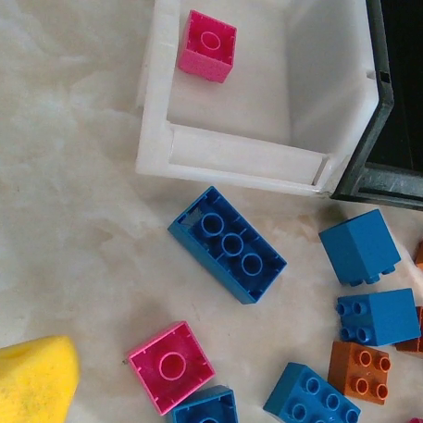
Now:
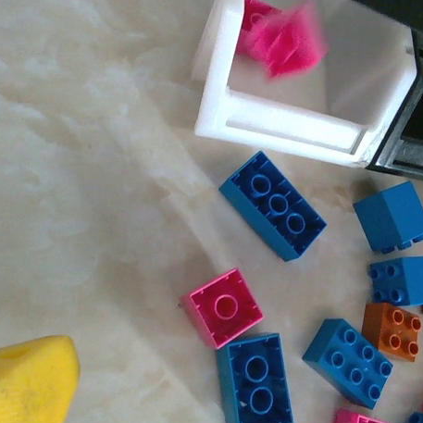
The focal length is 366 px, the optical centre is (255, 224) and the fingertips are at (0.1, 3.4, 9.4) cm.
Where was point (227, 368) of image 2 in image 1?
out of view
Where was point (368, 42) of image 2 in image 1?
[329, 62]
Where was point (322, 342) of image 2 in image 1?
[284, 390]
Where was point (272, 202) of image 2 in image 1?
[225, 242]
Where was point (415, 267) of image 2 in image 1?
[382, 304]
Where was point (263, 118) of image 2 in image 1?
[212, 153]
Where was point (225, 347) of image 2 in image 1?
[171, 412]
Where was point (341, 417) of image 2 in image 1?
out of view
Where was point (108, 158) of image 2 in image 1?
[40, 202]
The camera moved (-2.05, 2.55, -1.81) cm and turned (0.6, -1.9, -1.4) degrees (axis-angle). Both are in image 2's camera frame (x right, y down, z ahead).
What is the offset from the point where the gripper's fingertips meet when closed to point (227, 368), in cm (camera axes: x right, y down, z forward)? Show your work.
Match in image 1: out of view, so can't triangulate
Estimated depth ~ 19.1 cm
Right of the camera = (x - centre x) * depth / focal length = (227 - 255) * 19.1 / 366 = -1.5 cm
Down from the camera = (y - centre y) * depth / focal length = (368 - 224) * 19.1 / 366 = 7.5 cm
From the fingertips = (right, down, depth) - fingertips = (-1.5, 7.5, 19.1) - (0.1, 3.4, 9.4) = (-1.6, 4.1, 9.7) cm
Between the fingers? no
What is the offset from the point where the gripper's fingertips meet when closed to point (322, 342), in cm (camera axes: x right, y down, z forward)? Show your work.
Match in image 1: (284, 390)
Lens distortion: small
Corrected for the turn = (284, 390) rotated by (-0.6, 1.9, 1.4) degrees = (292, 396)
Disparity in y = 396 - 342 = 54 px
Pixels from centre = 396 - 224 = 172 px
Depth = (focal length * move down - pixels from centre * move ahead) / disparity = (366 * 2.55 - 172 * (-1.81)) / 54 = (933.3 - (-311.32)) / 54 = 1244.62 / 54 = 23.0 cm
Right of the camera = (x - centre x) * depth / focal length = (322 - 255) * 23.0 / 366 = 4.2 cm
Down from the camera = (y - centre y) * depth / focal length = (342 - 224) * 23.0 / 366 = 7.4 cm
From the fingertips = (right, down, depth) - fingertips = (4.2, 7.4, 23.0) - (0.1, 3.4, 9.4) = (4.1, 4.0, 13.6) cm
Between the fingers? no
